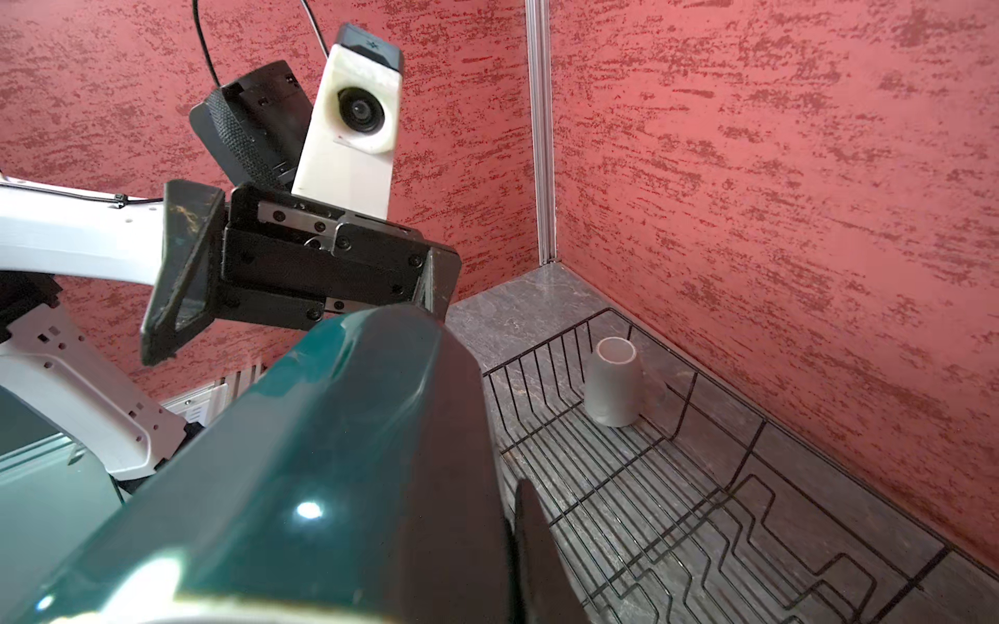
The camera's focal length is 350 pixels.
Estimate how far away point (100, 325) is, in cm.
60.5
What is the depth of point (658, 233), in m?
0.610
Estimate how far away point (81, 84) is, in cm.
47.5
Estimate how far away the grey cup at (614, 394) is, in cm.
47.7
